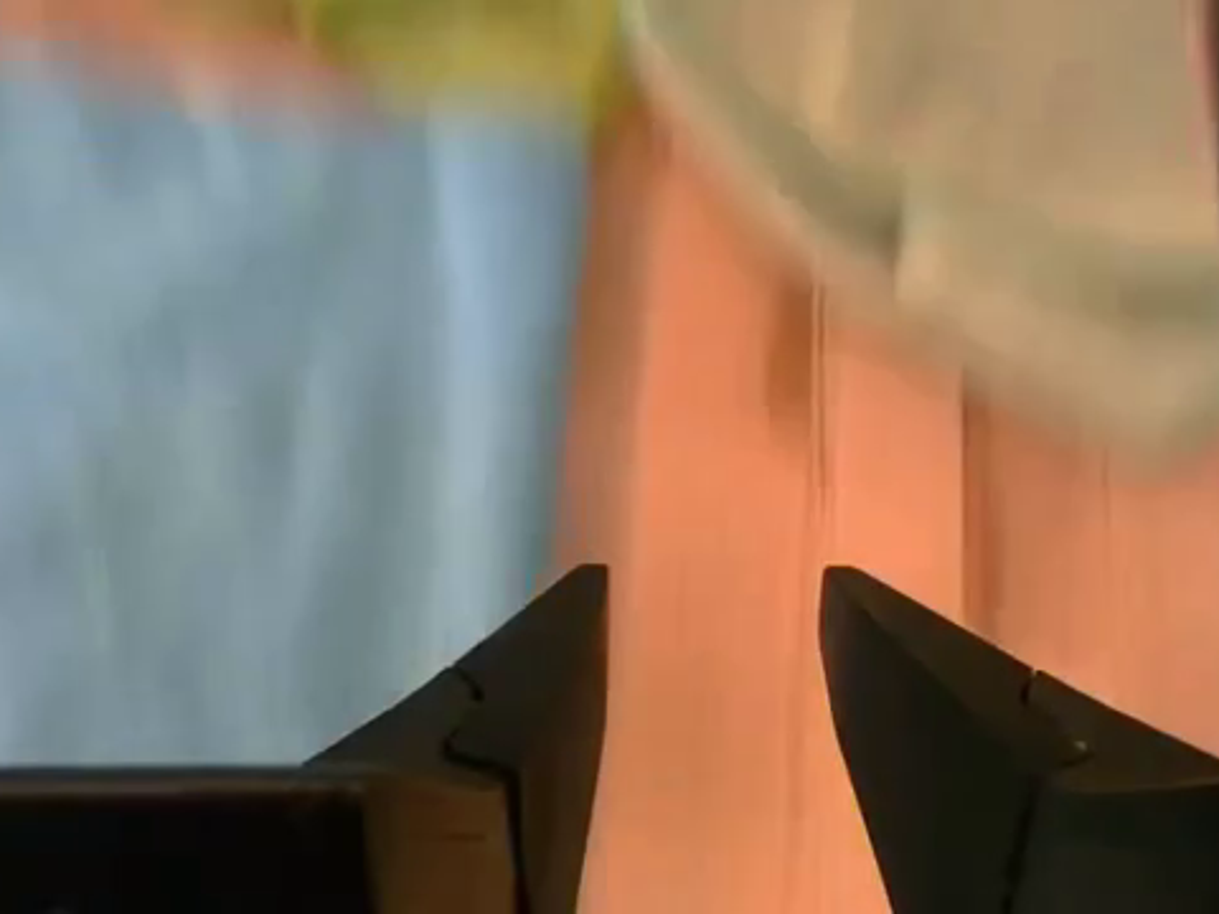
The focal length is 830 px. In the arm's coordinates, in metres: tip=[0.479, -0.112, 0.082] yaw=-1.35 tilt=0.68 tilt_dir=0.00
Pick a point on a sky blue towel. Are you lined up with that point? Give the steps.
Sky blue towel: pixel (204, 313)
Where the gripper would land if lowered straight down: (637, 658)
Gap right in the image ~ -0.103 m
Gap up in the image ~ 0.077 m
Image right, in the arm's axes = (cos(yaw), sin(yaw)) = (cos(-1.35), sin(-1.35)) = (0.219, -0.976)
Image up, in the arm's axes = (-sin(yaw), cos(yaw)) = (0.976, 0.219)
Move = gap right * image right + gap up * image up = -0.103 * (0.219, -0.976) + 0.077 * (0.976, 0.219) = (0.053, 0.117) m
Goal = tip + move = (0.479, -0.112) + (0.053, 0.117) = (0.532, 0.005) m
Distance to move = sqrt(0.053**2 + 0.117**2) = 0.128 m
Lined up (within 0.02 m)? 0.128 >= 0.02, so no
